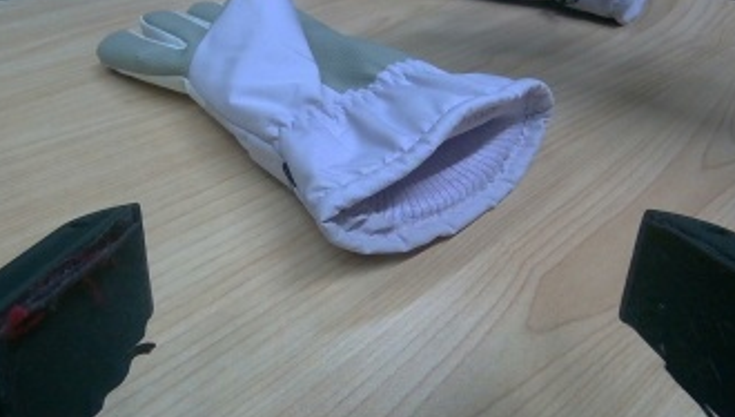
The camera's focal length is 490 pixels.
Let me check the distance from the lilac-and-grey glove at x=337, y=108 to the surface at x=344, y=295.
Approximately 7.5 cm.
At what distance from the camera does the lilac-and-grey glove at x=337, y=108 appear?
Approximately 19.0 cm.
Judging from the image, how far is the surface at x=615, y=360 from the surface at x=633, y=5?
Approximately 28.2 cm.
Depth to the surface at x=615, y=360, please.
Approximately 14.5 cm.
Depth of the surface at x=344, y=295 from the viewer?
Approximately 16.0 cm.
